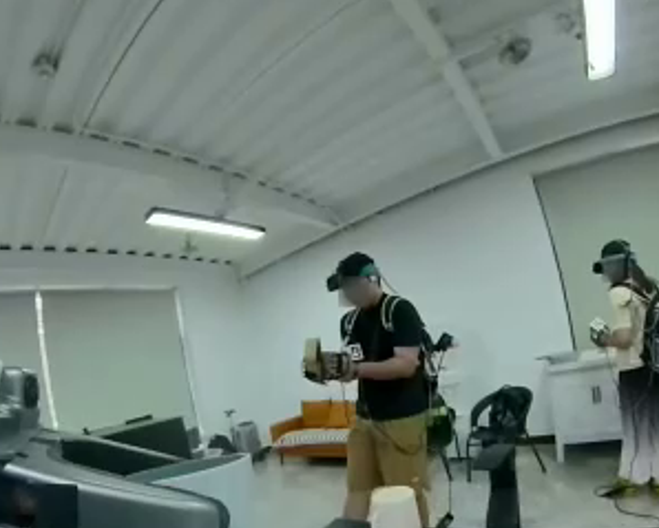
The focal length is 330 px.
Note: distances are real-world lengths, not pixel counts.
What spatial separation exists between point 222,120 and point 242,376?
3203 millimetres

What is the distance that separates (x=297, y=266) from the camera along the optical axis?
4.159 m

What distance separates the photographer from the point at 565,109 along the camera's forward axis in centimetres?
243.0

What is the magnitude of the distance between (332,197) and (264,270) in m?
1.512

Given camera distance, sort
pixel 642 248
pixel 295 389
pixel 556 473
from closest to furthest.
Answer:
pixel 556 473
pixel 642 248
pixel 295 389

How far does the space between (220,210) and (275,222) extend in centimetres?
73.5

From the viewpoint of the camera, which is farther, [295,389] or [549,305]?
[295,389]

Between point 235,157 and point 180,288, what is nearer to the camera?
point 235,157

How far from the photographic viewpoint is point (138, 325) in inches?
143.30

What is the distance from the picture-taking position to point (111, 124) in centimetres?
194.2

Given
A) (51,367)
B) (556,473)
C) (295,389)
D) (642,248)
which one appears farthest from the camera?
(295,389)

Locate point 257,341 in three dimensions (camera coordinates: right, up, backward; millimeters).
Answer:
(-987, -1016, -4411)

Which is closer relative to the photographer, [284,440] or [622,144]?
[622,144]

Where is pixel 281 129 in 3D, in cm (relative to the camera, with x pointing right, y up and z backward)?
(-33.7, 96.8, -243.9)

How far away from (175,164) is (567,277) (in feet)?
10.576

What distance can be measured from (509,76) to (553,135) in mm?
764

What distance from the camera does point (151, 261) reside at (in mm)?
3872

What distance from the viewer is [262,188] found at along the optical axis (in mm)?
2990

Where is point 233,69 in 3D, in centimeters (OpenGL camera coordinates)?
(-53.3, 111.1, -185.5)

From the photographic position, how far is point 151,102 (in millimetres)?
1900

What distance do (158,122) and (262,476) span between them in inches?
132.45

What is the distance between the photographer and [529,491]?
157.8 cm

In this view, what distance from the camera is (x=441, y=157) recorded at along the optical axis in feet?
10.109
